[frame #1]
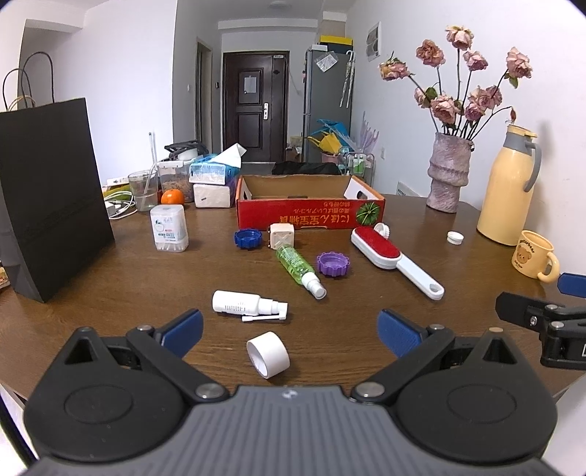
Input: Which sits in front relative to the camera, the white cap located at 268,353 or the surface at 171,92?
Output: the white cap located at 268,353
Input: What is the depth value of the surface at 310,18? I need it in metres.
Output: 3.40 m
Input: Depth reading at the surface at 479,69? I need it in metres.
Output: 0.44 m
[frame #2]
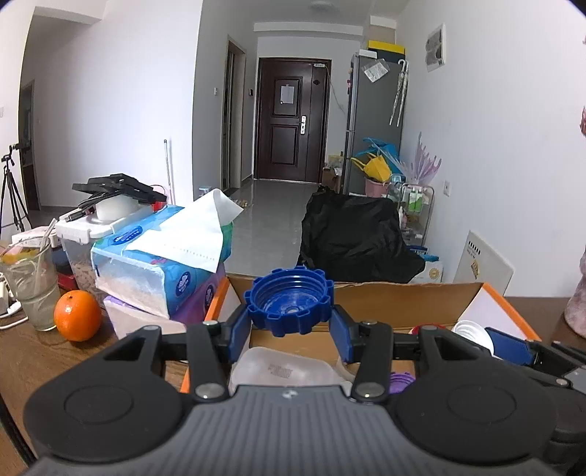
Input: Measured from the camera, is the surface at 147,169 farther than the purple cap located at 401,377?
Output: yes
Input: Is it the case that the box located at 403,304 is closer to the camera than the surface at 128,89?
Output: yes
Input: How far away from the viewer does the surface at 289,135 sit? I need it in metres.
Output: 4.25 m
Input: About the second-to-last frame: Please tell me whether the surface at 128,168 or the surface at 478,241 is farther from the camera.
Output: the surface at 128,168
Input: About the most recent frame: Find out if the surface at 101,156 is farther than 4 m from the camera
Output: no
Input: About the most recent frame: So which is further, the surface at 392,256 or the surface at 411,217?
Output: the surface at 411,217
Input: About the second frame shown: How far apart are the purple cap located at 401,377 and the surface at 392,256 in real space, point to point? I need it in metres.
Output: 1.07 m
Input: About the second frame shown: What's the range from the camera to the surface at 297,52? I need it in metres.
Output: 3.60 m
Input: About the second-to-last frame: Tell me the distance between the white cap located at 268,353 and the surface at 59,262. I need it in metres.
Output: 0.42 m
